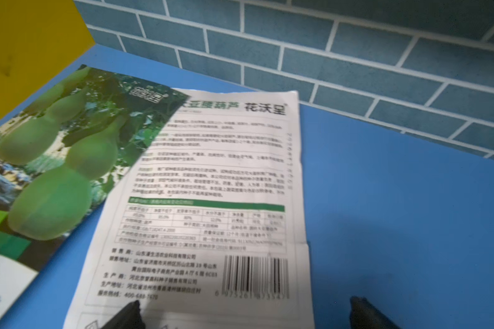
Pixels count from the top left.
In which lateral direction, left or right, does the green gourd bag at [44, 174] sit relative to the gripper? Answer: Left
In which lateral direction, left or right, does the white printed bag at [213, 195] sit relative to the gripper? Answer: Left
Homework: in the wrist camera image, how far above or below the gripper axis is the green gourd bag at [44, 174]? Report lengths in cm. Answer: 3.7 cm up
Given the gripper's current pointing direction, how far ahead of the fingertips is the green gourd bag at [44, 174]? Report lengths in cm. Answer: 5.6 cm
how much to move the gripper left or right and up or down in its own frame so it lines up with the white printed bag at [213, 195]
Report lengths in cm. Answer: 1.7 cm left, 2.8 cm up
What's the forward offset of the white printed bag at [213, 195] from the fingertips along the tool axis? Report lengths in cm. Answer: 4.9 cm
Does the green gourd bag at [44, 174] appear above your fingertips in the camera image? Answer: Yes
